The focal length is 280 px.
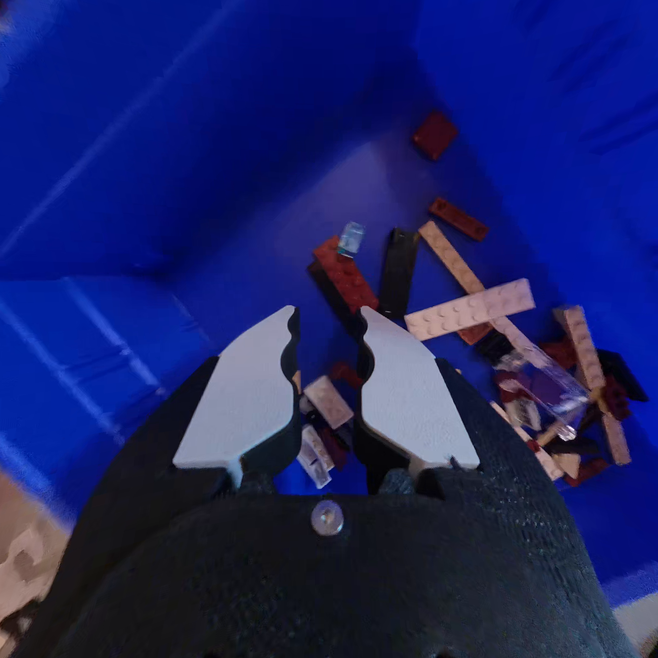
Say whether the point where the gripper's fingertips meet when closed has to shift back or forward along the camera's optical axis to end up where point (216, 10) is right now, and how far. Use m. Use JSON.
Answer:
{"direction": "back", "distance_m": 0.070}

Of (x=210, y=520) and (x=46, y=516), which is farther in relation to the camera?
(x=46, y=516)

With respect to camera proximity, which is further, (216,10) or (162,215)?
(162,215)

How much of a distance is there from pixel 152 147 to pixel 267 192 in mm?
65

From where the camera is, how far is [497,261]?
15.0cm

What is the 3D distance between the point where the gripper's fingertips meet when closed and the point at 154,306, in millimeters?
99

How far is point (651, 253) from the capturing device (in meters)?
0.10

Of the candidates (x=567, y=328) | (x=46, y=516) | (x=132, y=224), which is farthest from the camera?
(x=46, y=516)

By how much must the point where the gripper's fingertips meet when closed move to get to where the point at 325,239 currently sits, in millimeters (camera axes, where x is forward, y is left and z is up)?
(12, 1, 42)

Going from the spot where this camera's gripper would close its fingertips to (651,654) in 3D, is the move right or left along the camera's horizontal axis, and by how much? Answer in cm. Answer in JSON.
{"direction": "right", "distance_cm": 23.2}

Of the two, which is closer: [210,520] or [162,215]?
[210,520]

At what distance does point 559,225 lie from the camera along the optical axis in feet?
0.41

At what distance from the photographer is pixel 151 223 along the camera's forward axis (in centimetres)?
12.9

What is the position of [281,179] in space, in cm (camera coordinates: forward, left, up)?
(15.2, 2.6, 8.2)

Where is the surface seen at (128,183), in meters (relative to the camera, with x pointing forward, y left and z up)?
(0.103, 0.075, 0.054)

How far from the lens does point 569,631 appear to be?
0.126 ft

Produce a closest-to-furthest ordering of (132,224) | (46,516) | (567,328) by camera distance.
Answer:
(132,224) < (567,328) < (46,516)

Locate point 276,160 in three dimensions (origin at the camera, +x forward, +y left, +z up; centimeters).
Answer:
(14.8, 2.8, 9.0)

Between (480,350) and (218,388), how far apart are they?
0.14 meters

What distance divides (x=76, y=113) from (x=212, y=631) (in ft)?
0.39

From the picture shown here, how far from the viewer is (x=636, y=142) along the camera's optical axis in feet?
0.28

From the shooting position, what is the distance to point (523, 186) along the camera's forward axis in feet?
0.42

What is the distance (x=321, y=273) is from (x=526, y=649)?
145mm

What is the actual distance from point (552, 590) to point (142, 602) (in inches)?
2.43

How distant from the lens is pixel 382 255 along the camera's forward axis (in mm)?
155

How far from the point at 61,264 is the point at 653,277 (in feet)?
0.77

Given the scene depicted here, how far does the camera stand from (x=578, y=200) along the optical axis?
110mm
